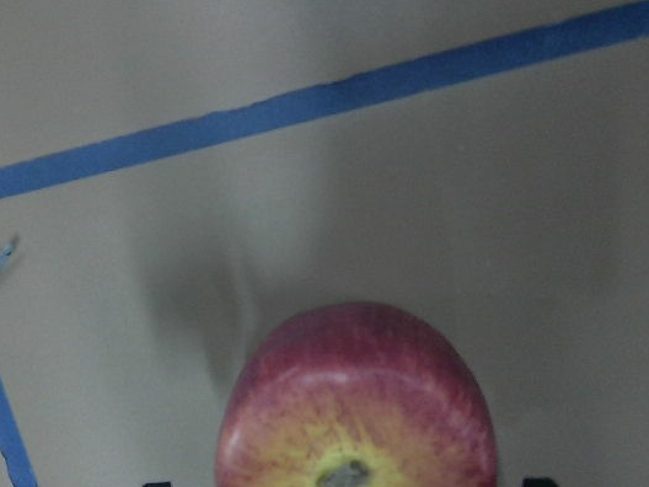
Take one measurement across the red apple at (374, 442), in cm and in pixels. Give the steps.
True size ≈ 6.4 cm
Edges: (219, 442), (493, 442)
Size in the image = 493 − 219 = 274 px
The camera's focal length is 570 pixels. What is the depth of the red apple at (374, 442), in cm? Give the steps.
Depth = focal length × true size ÷ size in the image = 570 × 6.4 ÷ 274 = 13.3 cm
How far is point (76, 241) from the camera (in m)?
0.18
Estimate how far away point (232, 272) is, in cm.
18.3
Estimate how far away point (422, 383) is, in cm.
12.7
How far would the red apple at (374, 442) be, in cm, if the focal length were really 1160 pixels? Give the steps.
Depth = focal length × true size ÷ size in the image = 1160 × 6.4 ÷ 274 = 27.1 cm
